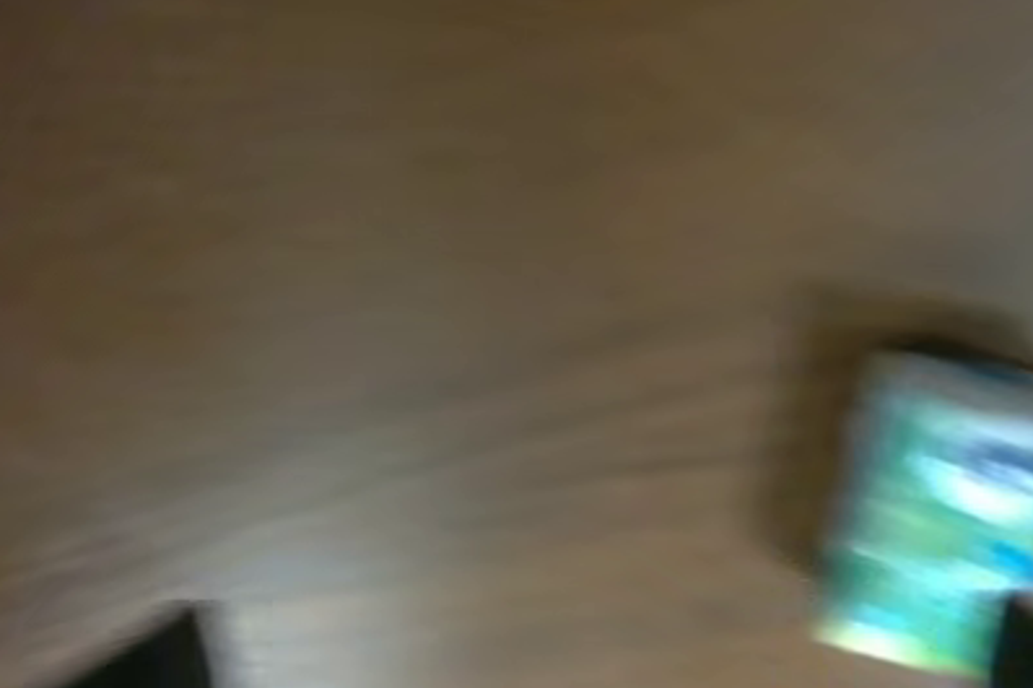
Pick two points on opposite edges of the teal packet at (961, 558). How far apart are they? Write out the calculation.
True size ≈ 7.4 cm
Opposite edges: (934, 668), (1009, 369)
Size in the image = √((1009 - 934)² + (668 - 369)²) = 308 px
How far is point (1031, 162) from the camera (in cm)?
18.6
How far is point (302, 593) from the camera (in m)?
0.24
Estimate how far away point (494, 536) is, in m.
0.23
